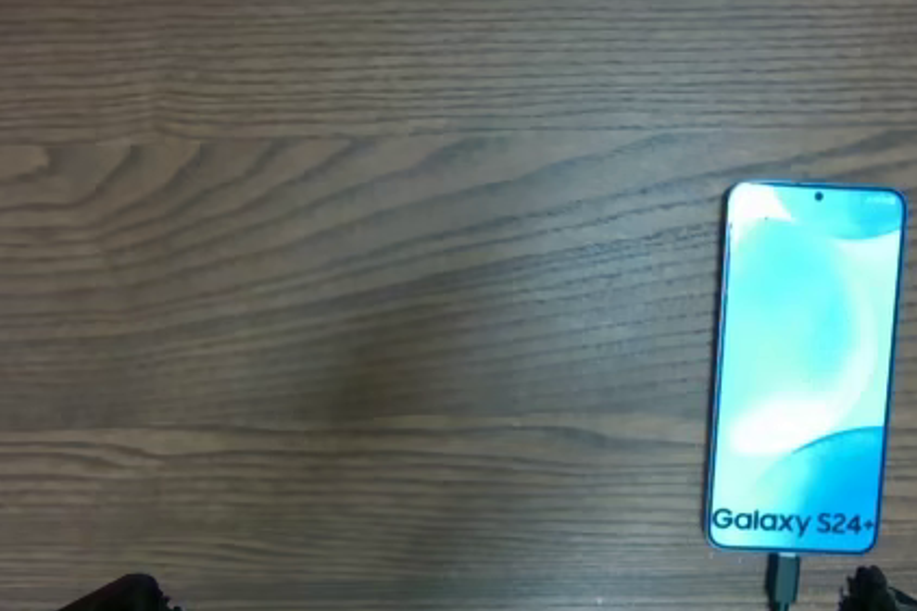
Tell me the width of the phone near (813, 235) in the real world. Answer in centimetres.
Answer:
7.5 centimetres.
